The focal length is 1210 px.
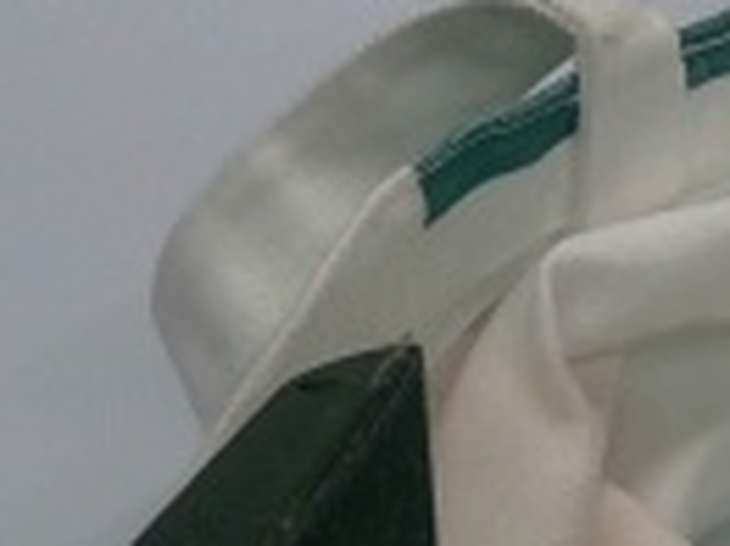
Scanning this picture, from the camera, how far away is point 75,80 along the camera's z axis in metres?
0.332

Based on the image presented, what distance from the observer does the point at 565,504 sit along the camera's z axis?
0.531 feet

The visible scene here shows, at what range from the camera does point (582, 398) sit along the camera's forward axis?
0.174 metres

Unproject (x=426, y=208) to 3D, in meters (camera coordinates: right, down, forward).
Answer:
(0.008, -0.008, 0.160)

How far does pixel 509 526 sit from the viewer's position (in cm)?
15.9

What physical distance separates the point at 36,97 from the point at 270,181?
0.514 feet

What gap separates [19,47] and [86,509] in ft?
0.507

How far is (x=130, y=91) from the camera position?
32.5cm

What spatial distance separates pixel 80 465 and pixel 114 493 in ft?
0.033

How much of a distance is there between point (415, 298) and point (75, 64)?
7.75 inches

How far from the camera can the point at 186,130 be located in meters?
0.311

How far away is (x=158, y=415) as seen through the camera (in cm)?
24.6

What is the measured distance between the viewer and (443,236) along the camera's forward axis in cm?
16.4

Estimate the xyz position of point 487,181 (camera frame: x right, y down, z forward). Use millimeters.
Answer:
(17, -12, 167)

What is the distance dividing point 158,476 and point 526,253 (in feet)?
0.305

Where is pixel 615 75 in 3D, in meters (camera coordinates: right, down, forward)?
(0.037, -0.029, 0.177)

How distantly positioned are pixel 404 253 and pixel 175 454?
3.75 inches

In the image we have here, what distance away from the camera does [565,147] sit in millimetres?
175
